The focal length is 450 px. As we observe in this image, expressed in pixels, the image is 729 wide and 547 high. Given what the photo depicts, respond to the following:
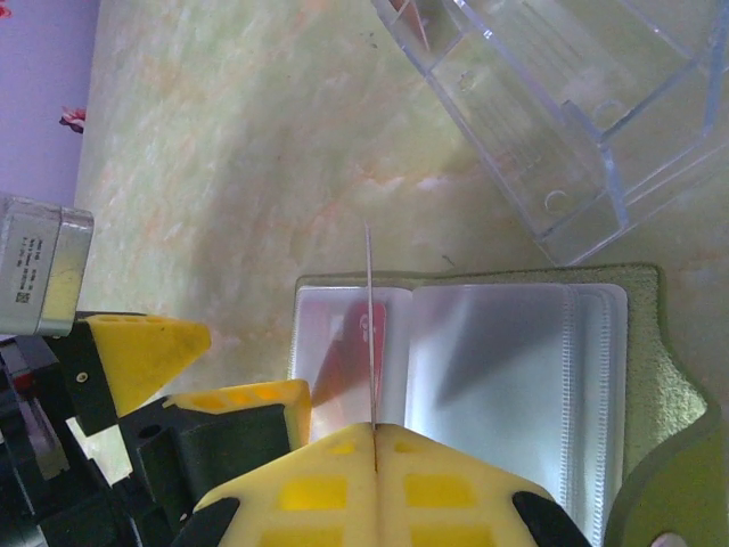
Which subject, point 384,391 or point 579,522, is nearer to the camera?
point 579,522

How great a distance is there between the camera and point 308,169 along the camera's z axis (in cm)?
22.9

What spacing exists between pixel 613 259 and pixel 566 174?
3.1cm

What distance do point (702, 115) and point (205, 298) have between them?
0.865 ft

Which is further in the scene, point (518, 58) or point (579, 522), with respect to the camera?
point (518, 58)

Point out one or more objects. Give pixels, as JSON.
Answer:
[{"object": "clear plastic stand", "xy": [558, 103]}]

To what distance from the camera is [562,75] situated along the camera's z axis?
0.469 feet

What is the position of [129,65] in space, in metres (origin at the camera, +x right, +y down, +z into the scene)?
(-0.249, -0.218, 0.459)

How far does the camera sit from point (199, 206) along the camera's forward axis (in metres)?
0.31

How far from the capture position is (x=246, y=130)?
0.28 meters

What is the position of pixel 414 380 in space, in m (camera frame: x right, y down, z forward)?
(0.017, 0.039, 0.163)

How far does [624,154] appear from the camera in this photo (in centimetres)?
12.7

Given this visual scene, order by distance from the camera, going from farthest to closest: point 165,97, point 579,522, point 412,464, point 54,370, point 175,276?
point 165,97 > point 175,276 > point 54,370 > point 579,522 > point 412,464

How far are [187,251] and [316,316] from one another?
152mm

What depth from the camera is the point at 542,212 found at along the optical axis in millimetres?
142

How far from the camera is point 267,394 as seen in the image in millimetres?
163

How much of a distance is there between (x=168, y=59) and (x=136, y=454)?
14.53 inches

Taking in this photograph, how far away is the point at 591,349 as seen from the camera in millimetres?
126
